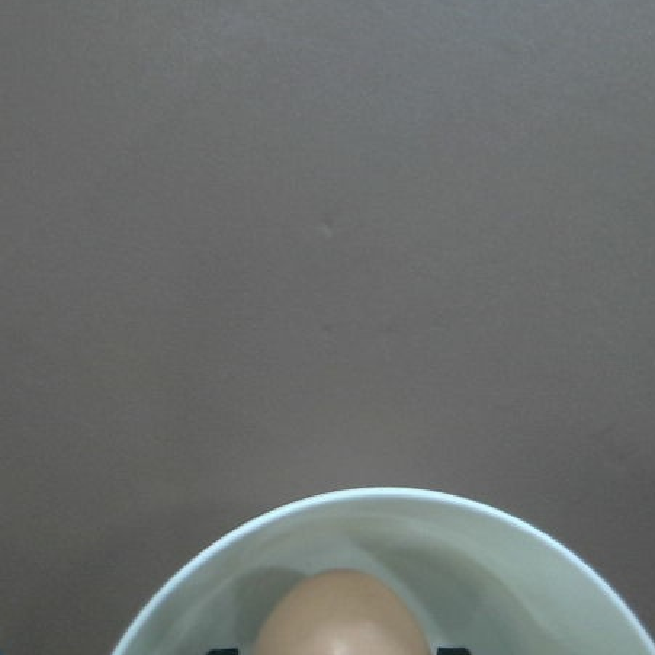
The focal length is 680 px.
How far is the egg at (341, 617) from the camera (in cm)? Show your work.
Real size ≈ 3.5 cm
Endpoints: (267, 617), (414, 617)
Size in pixels = 414 − 267 = 147 px
Distance = focal length × real size / size in pixels = 680 × 3.5 / 147 = 16.2 cm
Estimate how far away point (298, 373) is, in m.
0.185
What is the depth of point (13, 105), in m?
0.193
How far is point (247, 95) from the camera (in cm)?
19.7
